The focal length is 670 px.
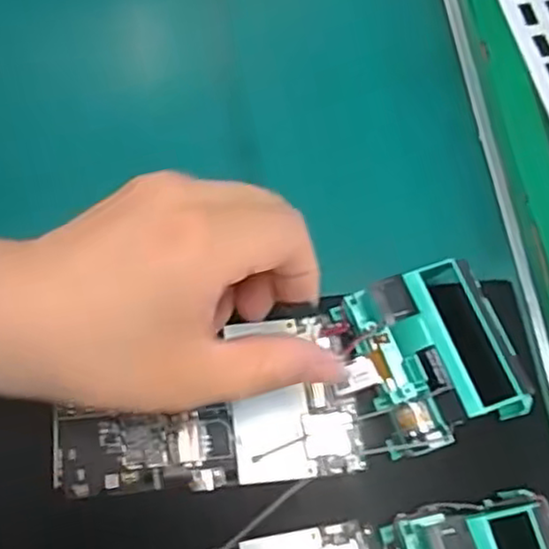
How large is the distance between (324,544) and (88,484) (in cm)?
10.0

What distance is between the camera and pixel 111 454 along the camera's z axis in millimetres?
288

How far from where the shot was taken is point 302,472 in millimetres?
293

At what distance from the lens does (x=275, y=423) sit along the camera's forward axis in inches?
11.66

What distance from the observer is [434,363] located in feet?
0.922

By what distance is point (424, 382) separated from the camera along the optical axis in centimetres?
28.5

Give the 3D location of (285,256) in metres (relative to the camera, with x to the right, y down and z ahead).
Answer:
(0.003, -0.007, 0.227)

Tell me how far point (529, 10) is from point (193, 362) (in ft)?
0.917

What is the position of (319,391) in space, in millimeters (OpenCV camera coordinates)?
(18, 50, 300)

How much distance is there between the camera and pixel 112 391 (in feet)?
0.716

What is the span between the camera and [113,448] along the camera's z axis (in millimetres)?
289

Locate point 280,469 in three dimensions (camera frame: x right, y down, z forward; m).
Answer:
(0.001, 0.081, 0.292)

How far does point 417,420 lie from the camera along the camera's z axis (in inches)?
10.83

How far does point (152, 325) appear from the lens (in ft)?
0.687
